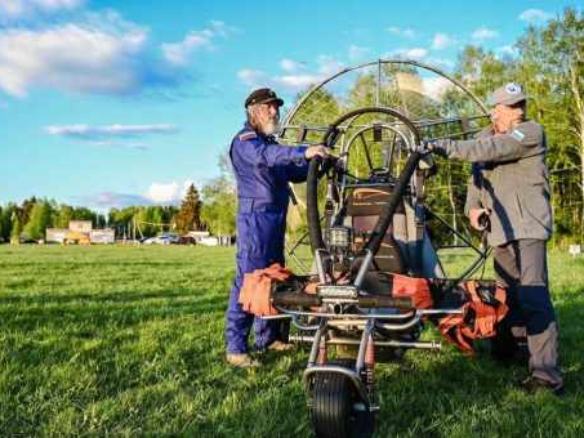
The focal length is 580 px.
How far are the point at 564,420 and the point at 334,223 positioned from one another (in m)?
2.05

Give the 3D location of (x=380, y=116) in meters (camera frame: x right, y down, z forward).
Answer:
(1.22, -1.40, 8.02)

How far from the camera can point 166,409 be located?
381 cm

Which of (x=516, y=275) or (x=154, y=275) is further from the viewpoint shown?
(x=154, y=275)

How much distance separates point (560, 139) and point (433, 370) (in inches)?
1427

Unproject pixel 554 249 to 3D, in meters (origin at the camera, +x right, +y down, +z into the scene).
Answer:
(16.49, 1.90, 37.13)

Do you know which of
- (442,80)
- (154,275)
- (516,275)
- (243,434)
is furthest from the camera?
(154,275)

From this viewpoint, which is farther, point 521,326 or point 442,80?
point 442,80

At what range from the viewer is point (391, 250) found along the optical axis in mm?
4390

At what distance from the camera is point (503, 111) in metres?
4.94

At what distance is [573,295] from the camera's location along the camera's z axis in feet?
33.1

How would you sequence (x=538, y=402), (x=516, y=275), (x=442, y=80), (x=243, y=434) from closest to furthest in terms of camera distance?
(x=243, y=434) → (x=538, y=402) → (x=516, y=275) → (x=442, y=80)

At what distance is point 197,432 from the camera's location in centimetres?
344

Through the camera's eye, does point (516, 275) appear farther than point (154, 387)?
Yes

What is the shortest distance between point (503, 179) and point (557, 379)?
1613 mm

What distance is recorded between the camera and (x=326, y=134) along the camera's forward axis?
4.34 metres

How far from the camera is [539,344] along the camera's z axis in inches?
180

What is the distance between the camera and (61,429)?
3.41 meters

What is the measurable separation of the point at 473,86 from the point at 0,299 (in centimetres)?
3749

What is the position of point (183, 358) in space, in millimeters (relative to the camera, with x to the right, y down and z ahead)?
(-998, 1288, 5318)

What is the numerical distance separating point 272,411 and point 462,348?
4.24 ft

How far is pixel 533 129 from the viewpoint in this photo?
4699mm

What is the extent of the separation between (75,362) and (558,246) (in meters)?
39.2
